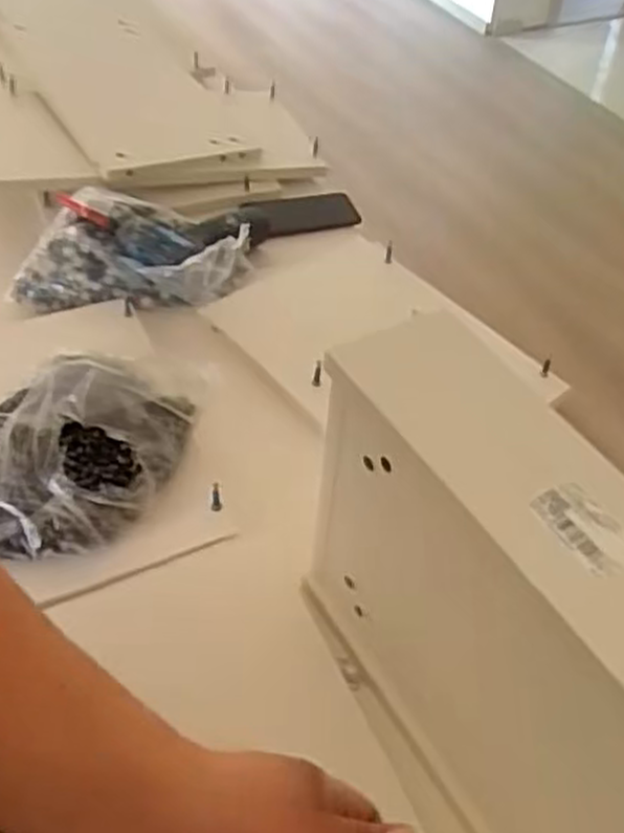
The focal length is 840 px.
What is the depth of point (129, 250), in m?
1.034
